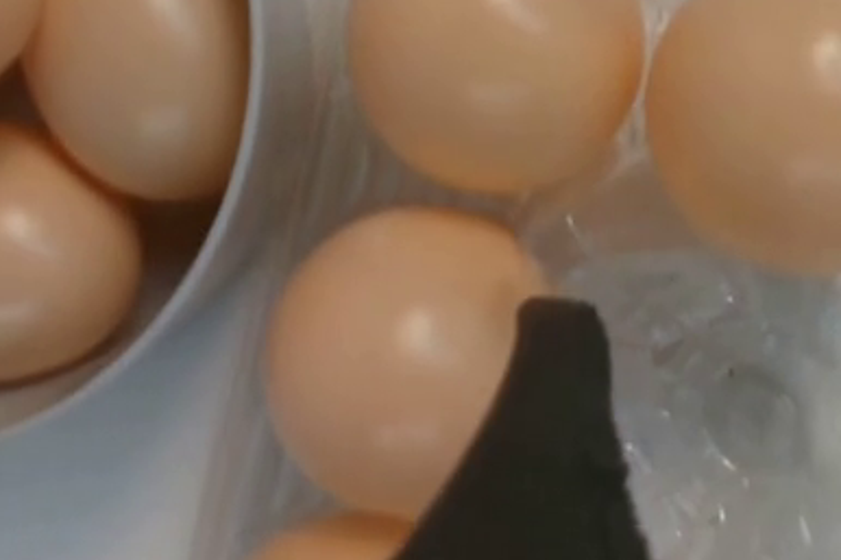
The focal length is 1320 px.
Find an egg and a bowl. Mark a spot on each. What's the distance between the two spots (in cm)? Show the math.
Egg: pixel (399, 347), depth ≈ 18.5 cm
Bowl: pixel (258, 110), depth ≈ 18.7 cm
Offset across the image ≈ 3.9 cm
Depth offset = 18.7 - 18.5 = 0.2 cm
Distance = √(offset across the image² + depth offset²) = √(3.9² + 0.2²) = 3.9 cm
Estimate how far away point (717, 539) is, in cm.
21.3
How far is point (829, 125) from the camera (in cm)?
17.2
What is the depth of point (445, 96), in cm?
18.3
